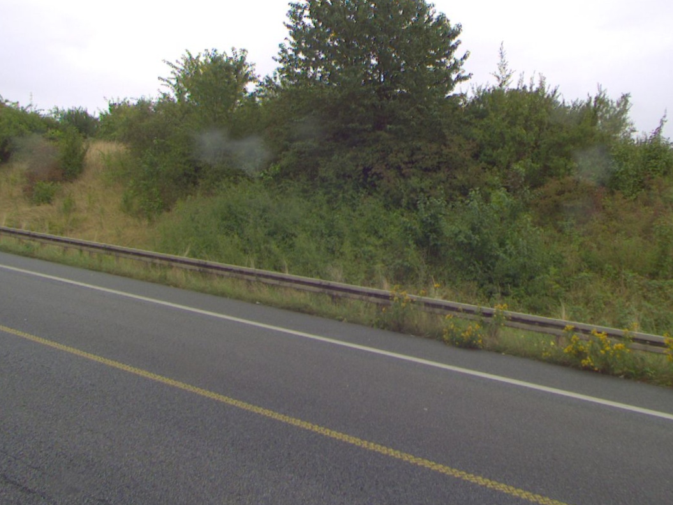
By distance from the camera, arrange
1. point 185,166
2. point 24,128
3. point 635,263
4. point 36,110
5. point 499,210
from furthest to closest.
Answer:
1. point 36,110
2. point 24,128
3. point 185,166
4. point 499,210
5. point 635,263

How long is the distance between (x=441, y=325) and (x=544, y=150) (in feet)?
32.6

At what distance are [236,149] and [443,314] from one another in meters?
17.3

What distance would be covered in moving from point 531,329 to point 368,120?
12.4m

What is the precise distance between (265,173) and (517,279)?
487 inches

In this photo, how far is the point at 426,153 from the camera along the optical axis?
2172 centimetres

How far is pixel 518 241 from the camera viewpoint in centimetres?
1754

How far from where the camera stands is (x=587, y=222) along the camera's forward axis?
19014 millimetres

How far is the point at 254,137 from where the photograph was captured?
2853cm

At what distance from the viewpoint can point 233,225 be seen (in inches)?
863

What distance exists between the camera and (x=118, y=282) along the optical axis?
1575 cm

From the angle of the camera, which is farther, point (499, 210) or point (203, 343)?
point (499, 210)

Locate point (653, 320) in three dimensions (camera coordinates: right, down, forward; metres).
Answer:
(6.93, 1.42, 13.58)

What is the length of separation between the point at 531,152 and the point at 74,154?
77.9ft

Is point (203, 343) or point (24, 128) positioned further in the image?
point (24, 128)

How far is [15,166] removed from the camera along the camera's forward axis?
3640cm

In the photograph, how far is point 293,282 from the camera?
15407mm

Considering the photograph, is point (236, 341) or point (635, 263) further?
point (635, 263)

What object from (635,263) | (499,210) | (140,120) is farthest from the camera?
(140,120)

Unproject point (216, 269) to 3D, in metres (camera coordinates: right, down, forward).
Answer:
(-3.17, 0.43, 16.74)

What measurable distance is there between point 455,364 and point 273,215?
38.8 ft

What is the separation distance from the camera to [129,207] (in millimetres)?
27325

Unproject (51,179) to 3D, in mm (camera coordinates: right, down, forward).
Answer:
(-13899, -3406, 31109)
